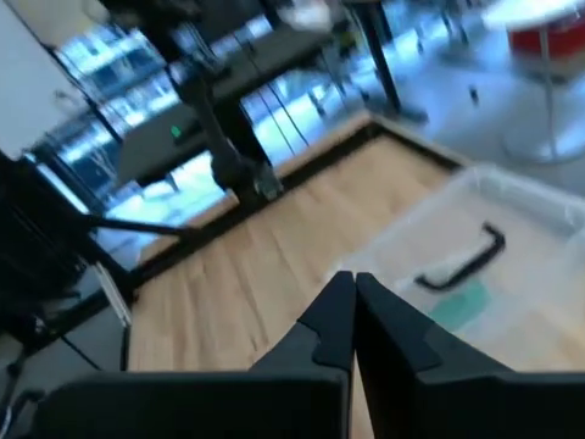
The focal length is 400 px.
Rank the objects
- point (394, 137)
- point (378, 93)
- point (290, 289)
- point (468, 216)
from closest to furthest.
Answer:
point (468, 216) < point (290, 289) < point (394, 137) < point (378, 93)

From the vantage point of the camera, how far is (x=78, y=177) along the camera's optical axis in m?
3.301

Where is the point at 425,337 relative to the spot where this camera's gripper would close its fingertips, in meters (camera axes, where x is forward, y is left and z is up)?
(-0.041, -0.005, -0.002)

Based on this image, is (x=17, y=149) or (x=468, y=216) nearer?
(x=468, y=216)

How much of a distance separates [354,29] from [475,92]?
1.269 meters

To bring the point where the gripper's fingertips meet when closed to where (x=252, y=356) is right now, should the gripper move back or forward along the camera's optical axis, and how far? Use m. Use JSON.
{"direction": "forward", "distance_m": 0.527}

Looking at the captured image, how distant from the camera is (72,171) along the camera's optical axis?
10.728 ft

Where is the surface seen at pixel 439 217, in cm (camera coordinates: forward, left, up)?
(47.3, -18.1, 0.2)

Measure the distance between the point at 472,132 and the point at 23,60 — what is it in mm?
3083

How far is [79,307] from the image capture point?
0.985 m

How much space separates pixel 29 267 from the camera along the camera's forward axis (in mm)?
2768

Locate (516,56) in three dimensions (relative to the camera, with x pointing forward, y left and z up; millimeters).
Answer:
(2606, -1542, 1123)

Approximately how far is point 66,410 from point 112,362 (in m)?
0.860

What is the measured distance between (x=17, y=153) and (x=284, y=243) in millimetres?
2787

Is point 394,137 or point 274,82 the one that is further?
point 274,82

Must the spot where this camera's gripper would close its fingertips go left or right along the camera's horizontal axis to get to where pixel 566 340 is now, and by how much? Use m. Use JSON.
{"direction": "right", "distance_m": 0.299}

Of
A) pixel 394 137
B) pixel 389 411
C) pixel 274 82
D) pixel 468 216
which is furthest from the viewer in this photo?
pixel 274 82

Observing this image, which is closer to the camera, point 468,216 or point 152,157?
point 468,216

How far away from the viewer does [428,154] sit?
2.689ft

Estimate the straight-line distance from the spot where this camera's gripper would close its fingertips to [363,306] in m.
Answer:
0.023

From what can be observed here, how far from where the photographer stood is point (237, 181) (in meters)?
0.950

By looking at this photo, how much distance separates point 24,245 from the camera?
2.777 m

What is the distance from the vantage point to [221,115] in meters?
1.156

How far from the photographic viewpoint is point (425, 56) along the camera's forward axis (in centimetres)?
333.2

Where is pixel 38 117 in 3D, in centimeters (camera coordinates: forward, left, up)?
(296.6, 183.7, 73.8)

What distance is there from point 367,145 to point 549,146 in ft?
4.315

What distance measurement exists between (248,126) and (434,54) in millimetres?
2724
